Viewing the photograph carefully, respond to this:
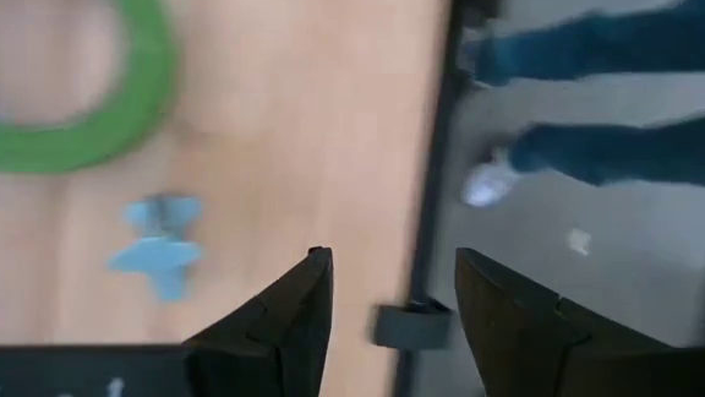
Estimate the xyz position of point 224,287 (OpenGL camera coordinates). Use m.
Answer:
(-0.076, -0.053, -0.236)

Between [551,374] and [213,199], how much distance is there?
7.96 inches

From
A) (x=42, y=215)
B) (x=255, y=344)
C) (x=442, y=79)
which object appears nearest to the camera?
(x=255, y=344)

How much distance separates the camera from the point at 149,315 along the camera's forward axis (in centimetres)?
22.4

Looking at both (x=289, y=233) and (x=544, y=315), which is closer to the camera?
(x=544, y=315)

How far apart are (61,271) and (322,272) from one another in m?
0.19

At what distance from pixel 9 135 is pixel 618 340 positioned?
22.9cm

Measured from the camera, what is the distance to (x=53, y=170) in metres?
0.18

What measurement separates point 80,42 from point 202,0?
2.55 inches

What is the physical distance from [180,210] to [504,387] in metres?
0.20

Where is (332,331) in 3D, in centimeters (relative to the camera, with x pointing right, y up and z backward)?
(-1.3, -8.7, -26.0)

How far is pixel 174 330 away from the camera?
0.23 metres

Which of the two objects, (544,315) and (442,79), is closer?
(544,315)

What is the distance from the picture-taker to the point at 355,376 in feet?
0.88

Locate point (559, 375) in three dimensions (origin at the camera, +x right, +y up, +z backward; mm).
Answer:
(32, -27, -60)

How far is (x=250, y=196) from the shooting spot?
23.5 centimetres

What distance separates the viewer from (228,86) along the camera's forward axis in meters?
0.23

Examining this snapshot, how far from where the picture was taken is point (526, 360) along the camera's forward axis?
0.07 metres

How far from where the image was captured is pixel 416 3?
25.3cm

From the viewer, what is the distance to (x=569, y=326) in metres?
0.06

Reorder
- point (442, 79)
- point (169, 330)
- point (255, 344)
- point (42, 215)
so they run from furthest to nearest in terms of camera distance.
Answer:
point (442, 79) > point (169, 330) > point (42, 215) > point (255, 344)

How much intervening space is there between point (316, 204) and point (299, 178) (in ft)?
0.06
